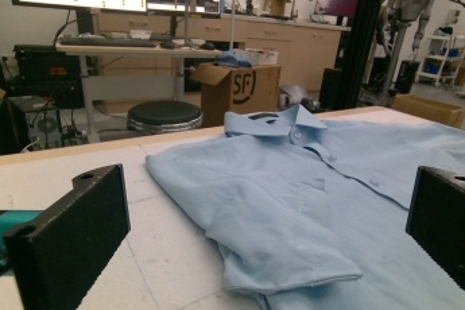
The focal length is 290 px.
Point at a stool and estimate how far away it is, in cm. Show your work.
Pixel: (163, 117)
Edge pixels: (127, 120), (201, 113)
Span in pixels = √((201 − 127)² + (120 − 113)²) = 74 px
Actual span ≈ 30.5 cm
Depth = focal length × actual span / span in pixels = 290 × 30.5 / 74 = 119.5 cm
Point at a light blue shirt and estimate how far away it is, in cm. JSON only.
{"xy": [330, 182], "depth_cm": 33.8}
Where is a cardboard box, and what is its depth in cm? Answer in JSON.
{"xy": [240, 88], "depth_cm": 188.2}
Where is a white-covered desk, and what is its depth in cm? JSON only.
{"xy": [39, 182], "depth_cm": 29.6}
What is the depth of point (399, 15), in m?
3.159
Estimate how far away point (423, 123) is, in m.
0.618
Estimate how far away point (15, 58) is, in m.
2.301
